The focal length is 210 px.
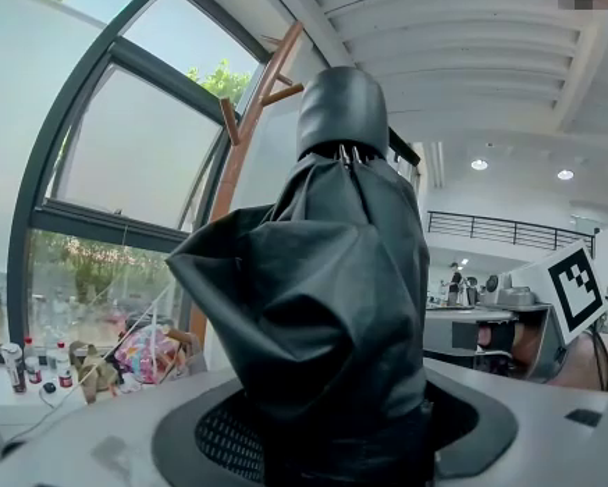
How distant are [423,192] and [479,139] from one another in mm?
5604

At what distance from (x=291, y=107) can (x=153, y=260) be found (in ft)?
4.05

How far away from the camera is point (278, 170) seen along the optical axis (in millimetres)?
956

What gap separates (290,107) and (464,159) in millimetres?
7446

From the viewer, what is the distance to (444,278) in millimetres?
6168

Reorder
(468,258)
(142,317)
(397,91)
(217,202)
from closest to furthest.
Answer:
(217,202)
(142,317)
(397,91)
(468,258)

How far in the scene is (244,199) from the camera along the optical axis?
3.515 ft

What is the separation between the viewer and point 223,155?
1.24 meters

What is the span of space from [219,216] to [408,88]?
221.6cm

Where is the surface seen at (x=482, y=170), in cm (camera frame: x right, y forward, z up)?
(621.2, 574.4, 275.2)

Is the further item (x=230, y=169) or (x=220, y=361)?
(x=220, y=361)

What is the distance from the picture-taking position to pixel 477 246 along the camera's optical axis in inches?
221.70

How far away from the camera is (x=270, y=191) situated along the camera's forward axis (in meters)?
0.96

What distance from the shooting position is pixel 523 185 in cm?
475.6

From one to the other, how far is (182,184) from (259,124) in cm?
58.5

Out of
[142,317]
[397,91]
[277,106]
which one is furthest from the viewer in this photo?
[397,91]

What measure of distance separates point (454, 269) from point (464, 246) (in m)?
0.86

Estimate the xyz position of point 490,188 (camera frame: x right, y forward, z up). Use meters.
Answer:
(6.326, 5.511, 2.039)

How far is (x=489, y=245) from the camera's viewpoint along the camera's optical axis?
5.41 m

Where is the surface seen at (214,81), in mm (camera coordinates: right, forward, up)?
(-609, 1179, 1063)

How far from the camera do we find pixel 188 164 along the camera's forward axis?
1.22 meters

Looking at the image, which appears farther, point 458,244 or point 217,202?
point 458,244
